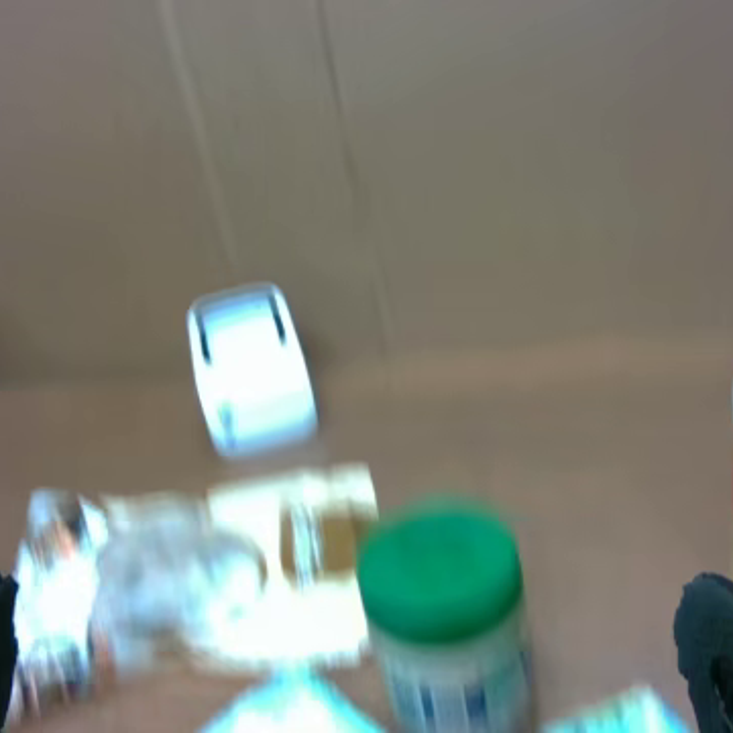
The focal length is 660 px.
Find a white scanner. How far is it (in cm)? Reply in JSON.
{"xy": [249, 359], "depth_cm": 54.2}
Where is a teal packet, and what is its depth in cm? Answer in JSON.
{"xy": [294, 703], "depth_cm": 27.6}
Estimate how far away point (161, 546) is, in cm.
37.8
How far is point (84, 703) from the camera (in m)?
0.33
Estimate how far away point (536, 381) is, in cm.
55.4
